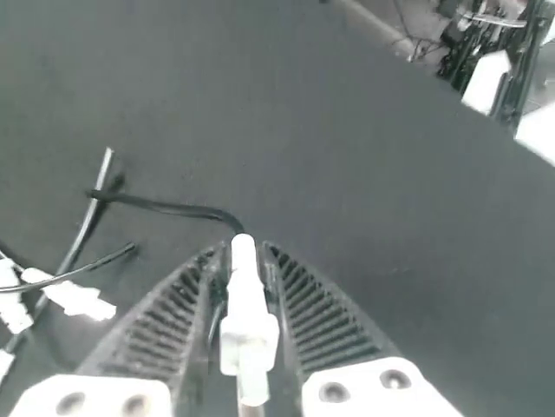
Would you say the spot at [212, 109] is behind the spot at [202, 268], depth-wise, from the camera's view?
yes
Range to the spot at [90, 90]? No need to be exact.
approximately 262 millimeters
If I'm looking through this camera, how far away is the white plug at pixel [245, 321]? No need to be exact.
approximately 111 millimeters
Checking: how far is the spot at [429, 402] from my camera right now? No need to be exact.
approximately 73 millimeters
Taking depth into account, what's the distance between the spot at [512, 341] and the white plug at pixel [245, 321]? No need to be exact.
approximately 268 millimeters
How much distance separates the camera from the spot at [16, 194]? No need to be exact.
approximately 236 millimeters
